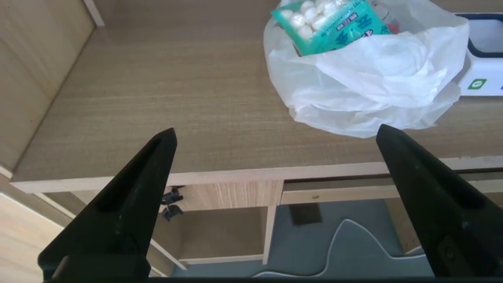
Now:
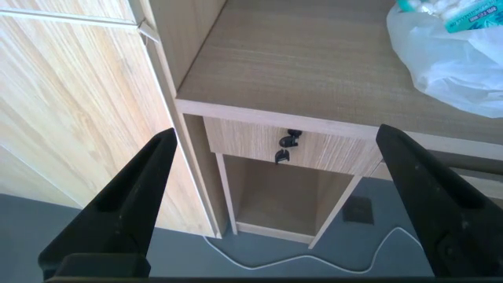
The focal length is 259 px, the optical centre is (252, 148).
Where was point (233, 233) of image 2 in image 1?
[182, 269]
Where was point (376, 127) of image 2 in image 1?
[253, 169]
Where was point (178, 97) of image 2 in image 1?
[13, 179]
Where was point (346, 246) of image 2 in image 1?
[299, 252]
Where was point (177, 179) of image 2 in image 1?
hidden
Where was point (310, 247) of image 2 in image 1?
[263, 263]
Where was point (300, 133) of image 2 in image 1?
[180, 187]
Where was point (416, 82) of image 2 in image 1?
[290, 108]
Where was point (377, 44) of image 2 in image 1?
[258, 62]
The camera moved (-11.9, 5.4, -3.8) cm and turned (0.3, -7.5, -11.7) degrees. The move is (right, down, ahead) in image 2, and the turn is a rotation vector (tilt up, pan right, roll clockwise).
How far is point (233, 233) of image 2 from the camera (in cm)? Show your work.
Same point in image 1: (182, 269)
Lens distortion: small
Corrected for the turn = (182, 269) rotated by (-0.3, 7.5, 11.7) degrees = (195, 254)
Disparity in x = 195 - 233 = -38 px
Pixels from centre = 195 - 252 = -57 px
Depth = (focal length * move right - pixels from centre * move ahead) / disparity = (259 * (-11.9) - (-57) * (-3.8)) / (-38) = (-3082.1 - 216.6) / (-38) = -3298.7 / (-38) = 86.8 cm
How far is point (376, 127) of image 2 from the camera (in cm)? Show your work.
Same point in image 1: (253, 169)
Lens distortion: small
Corrected for the turn = (253, 169) rotated by (-0.3, 7.5, 11.7) degrees = (282, 174)
Disparity in x = 282 - 376 = -94 px
Pixels from centre = 282 - 252 = 30 px
Depth = (focal length * move right - pixels from centre * move ahead) / disparity = (259 * (-11.9) - 30 * (-3.8)) / (-94) = (-3082.1 - (-114)) / (-94) = -2968.1 / (-94) = 31.6 cm
